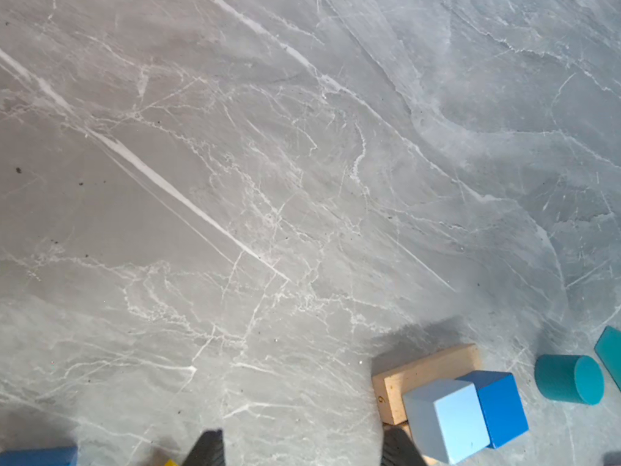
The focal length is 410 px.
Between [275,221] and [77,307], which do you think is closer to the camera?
[77,307]

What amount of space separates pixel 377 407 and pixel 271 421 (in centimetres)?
6.7

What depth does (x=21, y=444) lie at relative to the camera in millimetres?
182

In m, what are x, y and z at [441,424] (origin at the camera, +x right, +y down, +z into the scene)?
(0.068, 0.093, 0.218)

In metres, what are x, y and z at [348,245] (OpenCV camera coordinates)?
(0.024, 0.007, 0.268)

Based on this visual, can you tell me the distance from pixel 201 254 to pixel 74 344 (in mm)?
72

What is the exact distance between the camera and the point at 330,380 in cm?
24.5

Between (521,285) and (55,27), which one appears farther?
(521,285)

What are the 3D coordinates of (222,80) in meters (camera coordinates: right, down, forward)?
(-0.056, -0.091, 0.257)

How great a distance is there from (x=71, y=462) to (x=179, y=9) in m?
0.236

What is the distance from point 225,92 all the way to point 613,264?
362mm

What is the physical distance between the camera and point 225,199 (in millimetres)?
241

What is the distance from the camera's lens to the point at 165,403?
0.681 ft

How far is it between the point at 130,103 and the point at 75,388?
0.143 meters

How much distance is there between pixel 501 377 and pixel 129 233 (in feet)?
0.732

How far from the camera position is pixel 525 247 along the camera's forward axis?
33.3cm

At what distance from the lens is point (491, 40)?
1.225ft

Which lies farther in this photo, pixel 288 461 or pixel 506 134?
pixel 506 134

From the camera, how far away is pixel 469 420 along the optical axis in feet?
0.737

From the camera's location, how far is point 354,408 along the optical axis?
24.7cm

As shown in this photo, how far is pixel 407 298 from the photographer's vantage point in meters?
0.278

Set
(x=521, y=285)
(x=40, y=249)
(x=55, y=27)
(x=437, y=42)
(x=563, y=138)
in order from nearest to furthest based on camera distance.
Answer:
(x=40, y=249), (x=55, y=27), (x=521, y=285), (x=437, y=42), (x=563, y=138)

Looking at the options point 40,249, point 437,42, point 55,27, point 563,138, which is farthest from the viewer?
point 563,138
